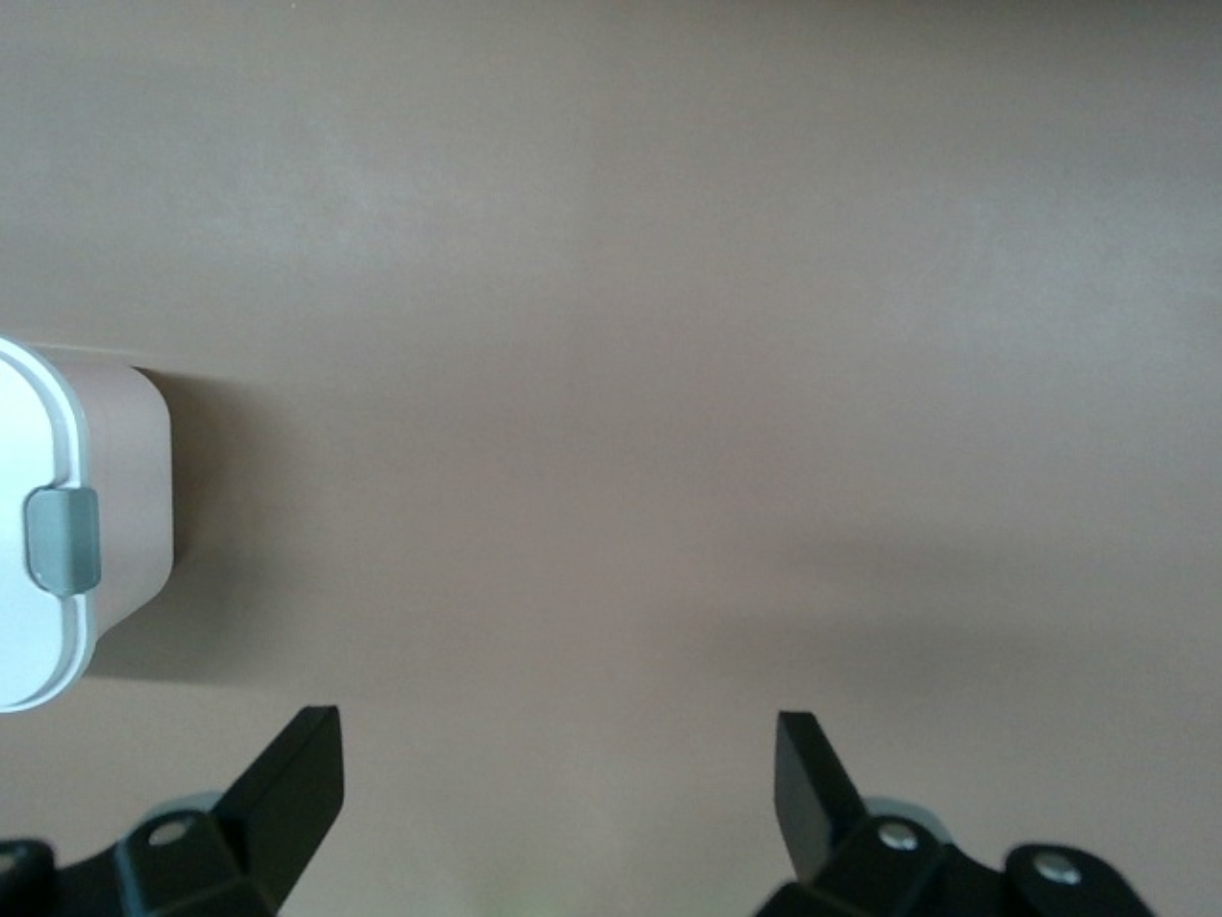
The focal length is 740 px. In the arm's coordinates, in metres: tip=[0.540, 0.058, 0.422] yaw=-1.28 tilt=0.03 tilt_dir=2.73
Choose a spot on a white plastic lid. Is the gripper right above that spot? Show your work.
White plastic lid: at (48, 505)
Spot straight below the gripper: (606, 463)
Gap right in the picture ~ -0.325 m
Gap up in the picture ~ 0.003 m
Picture right, in the arm's axes = (cos(yaw), sin(yaw)) = (cos(-1.28), sin(-1.28)) = (0.287, -0.958)
Picture up, in the arm's axes = (-sin(yaw), cos(yaw)) = (0.958, 0.287)
Move = gap right * picture right + gap up * picture up = -0.325 * (0.287, -0.958) + 0.003 * (0.958, 0.287) = (-0.090, 0.312) m
Goal = tip + move = (0.540, 0.058) + (-0.090, 0.312) = (0.450, 0.370) m
Length of the move = sqrt((-0.090)**2 + 0.312**2) = 0.325 m
Lined up (within 0.02 m)? 0.325 >= 0.02, so no
